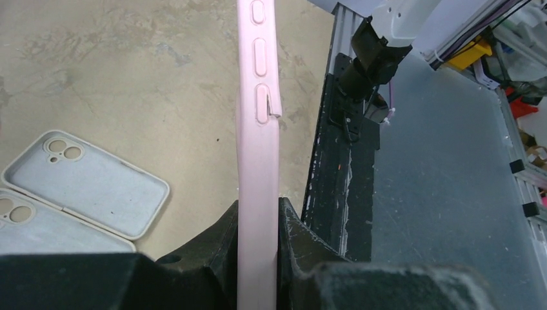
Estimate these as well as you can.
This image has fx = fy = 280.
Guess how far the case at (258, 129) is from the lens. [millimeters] In camera coordinates, the case at (258, 129) has a depth of 82 mm.
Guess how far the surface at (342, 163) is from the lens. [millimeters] In camera coordinates, the surface at (342, 163) has a depth of 461 mm.
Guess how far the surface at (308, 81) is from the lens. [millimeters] In camera coordinates, the surface at (308, 81) has a depth of 531 mm.
